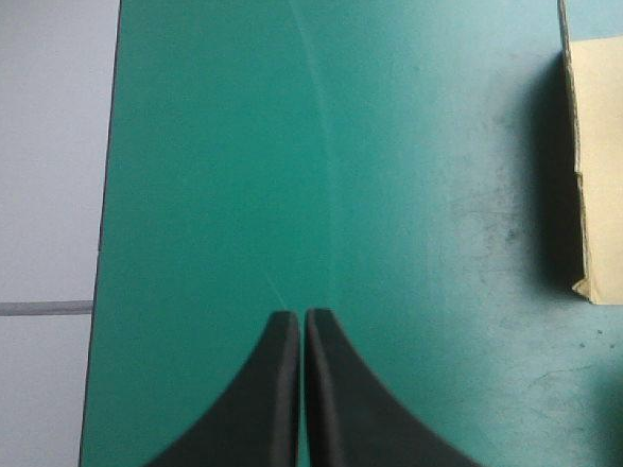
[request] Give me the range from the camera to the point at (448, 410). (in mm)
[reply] I'd estimate 348 millimeters.
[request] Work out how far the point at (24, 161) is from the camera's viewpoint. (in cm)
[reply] It's about 44.8 centimeters away.
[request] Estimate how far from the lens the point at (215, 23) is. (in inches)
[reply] Roughly 16.6 inches from the viewpoint.
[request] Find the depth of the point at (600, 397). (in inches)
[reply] It's roughly 13.1 inches from the lens.
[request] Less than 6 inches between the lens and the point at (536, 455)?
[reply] nope
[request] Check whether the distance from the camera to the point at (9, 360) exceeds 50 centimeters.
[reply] nope
